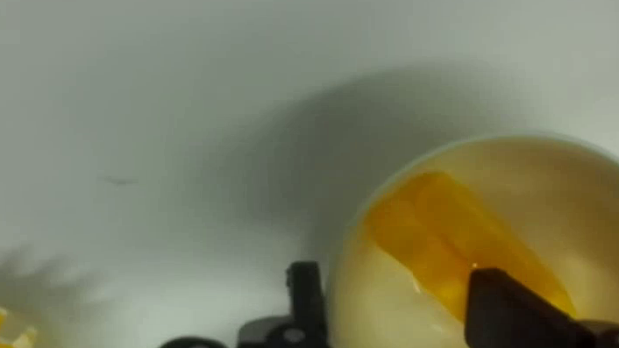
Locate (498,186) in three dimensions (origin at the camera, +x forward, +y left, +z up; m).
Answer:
(0.170, -0.049, -0.003)

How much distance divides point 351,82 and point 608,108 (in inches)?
2.70

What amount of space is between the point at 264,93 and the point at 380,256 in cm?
5.6

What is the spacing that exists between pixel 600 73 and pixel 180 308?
13.2cm

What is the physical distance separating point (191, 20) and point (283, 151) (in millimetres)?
42

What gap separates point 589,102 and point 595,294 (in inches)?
2.00

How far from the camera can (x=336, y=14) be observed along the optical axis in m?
0.169

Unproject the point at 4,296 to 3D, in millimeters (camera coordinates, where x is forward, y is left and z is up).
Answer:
(186, 91, -37)

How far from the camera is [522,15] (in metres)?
0.170

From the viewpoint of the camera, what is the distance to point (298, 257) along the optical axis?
0.185 m

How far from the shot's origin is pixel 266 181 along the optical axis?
17.9cm

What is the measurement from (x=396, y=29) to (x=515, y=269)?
68mm

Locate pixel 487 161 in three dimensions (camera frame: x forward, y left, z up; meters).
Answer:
(0.170, -0.046, 0.003)

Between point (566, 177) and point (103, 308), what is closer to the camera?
point (566, 177)

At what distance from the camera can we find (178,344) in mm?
117

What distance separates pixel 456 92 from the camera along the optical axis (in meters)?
0.175

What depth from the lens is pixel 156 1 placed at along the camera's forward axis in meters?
0.167

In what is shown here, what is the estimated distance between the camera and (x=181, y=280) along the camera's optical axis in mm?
186

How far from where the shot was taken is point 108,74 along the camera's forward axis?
0.171 meters
